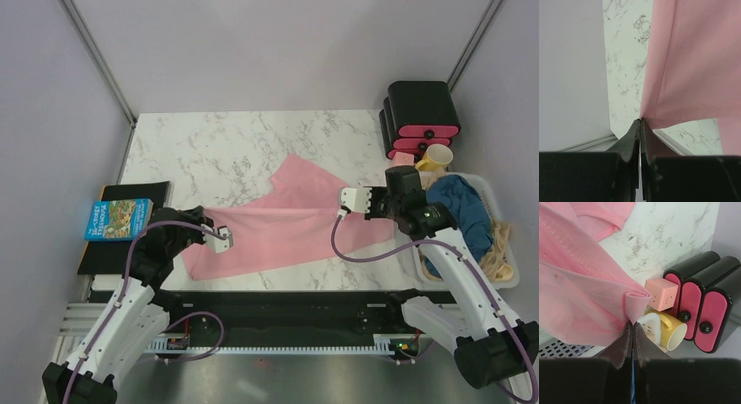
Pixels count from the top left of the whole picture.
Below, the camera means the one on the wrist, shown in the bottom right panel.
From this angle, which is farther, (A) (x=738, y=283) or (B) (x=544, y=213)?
(A) (x=738, y=283)

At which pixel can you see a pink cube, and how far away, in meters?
(661,294), 0.398 meters

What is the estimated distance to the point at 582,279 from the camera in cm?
16.5

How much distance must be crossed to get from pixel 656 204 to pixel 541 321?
0.301 m

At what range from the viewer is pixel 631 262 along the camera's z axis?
0.368 m

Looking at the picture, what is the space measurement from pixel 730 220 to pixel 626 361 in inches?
22.68

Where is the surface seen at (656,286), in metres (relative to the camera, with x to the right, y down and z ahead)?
(0.037, -0.039, 0.406)

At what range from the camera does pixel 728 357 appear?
0.524 meters

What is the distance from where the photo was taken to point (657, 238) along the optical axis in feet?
1.285

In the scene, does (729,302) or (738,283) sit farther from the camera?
(738,283)

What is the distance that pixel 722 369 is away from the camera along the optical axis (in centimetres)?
3.3

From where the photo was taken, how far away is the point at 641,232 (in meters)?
0.354

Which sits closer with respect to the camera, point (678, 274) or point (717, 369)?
point (717, 369)

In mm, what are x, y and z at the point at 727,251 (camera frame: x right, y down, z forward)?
(274, -163, 557)

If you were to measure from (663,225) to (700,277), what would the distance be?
0.146 meters

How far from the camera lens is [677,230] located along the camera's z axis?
42.7 centimetres

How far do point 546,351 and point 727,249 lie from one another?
0.564m

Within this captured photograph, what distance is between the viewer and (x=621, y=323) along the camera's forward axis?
0.166 meters
